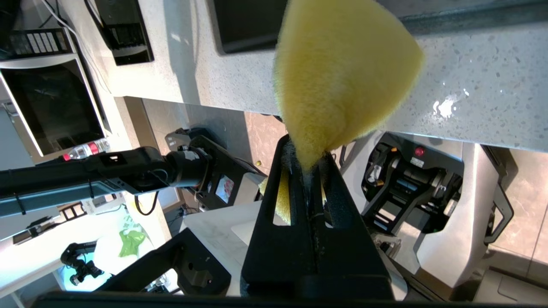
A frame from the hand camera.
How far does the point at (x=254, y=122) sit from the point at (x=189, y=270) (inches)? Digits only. 65.1
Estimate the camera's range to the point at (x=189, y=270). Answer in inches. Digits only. 12.2
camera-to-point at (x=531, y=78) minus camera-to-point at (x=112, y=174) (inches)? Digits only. -11.3
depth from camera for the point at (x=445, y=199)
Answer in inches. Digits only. 39.7
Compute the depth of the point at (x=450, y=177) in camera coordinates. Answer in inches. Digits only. 37.9
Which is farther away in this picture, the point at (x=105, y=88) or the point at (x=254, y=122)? point at (x=254, y=122)
